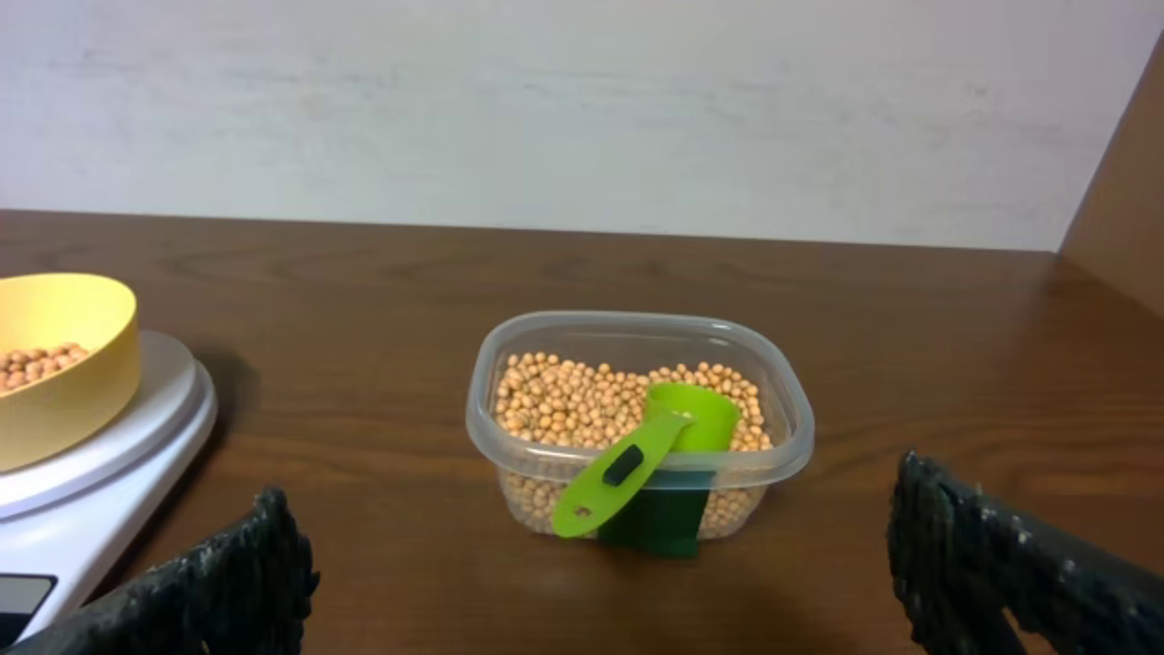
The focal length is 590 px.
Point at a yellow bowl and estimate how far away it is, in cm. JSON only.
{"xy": [62, 308], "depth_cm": 32.1}
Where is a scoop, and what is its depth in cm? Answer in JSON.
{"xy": [688, 424], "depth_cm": 27.7}
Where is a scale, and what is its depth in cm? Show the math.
Pixel: (79, 499)
Edges: (45, 460), (137, 532)
Apparent size = √((137 - 45)² + (532 - 460)²) = 117 px
True size ≈ 5.2 cm
Depth = focal length · true size / apparent size = 590 · 5.2 / 117 = 26.2 cm
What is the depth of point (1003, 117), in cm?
56.0
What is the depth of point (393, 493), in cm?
31.3
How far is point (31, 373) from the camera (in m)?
0.307
